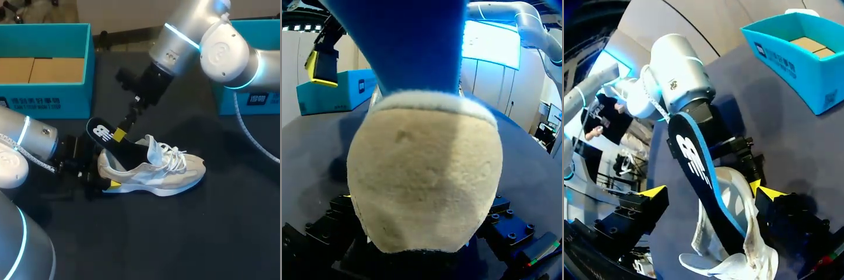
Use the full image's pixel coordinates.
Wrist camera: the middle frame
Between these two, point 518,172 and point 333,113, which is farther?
point 333,113

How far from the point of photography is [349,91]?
1.095 ft

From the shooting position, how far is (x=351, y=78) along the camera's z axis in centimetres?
32.7

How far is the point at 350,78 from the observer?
32.3cm

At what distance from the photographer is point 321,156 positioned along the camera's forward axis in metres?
0.169

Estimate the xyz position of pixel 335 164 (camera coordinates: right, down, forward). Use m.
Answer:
(-0.138, 0.038, 0.161)

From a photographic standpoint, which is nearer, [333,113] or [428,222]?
[428,222]

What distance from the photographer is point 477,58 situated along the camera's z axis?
51.07 inches

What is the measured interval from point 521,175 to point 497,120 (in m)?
0.292

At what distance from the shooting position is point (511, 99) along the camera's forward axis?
6.069 ft

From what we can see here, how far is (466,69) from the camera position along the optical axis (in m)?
1.782

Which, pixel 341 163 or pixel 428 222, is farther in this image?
pixel 341 163

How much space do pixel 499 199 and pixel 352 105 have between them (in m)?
0.448

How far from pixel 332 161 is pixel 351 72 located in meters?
0.311

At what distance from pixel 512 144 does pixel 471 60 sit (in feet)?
6.789

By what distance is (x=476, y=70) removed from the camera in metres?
1.740

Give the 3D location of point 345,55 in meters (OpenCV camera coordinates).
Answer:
(-1.600, -1.800, 1.752)
